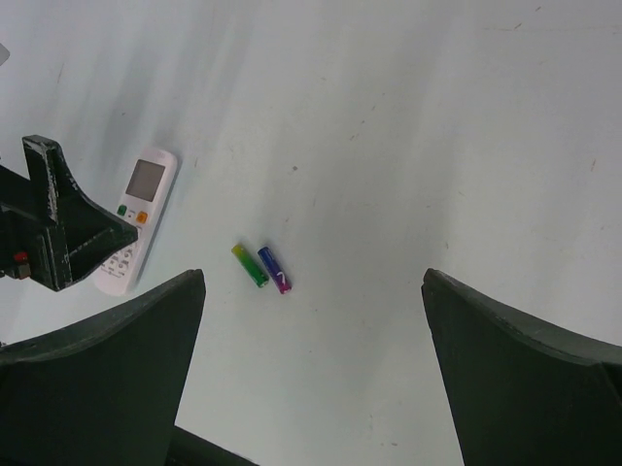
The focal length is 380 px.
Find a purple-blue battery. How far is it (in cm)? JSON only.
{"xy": [264, 252], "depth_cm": 32.6}
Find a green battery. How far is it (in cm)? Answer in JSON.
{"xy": [240, 252], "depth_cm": 33.3}
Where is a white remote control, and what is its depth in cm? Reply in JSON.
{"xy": [141, 204], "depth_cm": 35.7}
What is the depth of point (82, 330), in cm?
8.7
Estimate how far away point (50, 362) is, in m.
0.064
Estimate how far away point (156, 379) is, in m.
0.106
